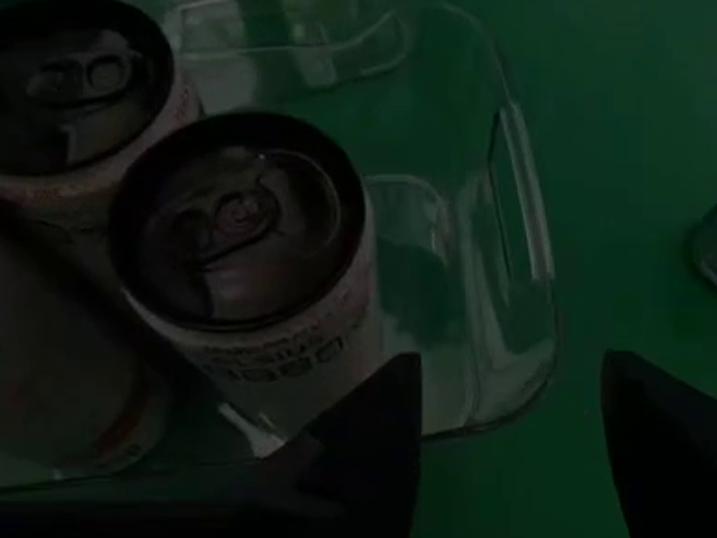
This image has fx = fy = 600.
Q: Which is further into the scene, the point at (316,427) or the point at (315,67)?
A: the point at (315,67)
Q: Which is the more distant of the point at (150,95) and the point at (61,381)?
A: the point at (61,381)
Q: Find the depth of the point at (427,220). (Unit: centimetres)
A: 31.1 cm
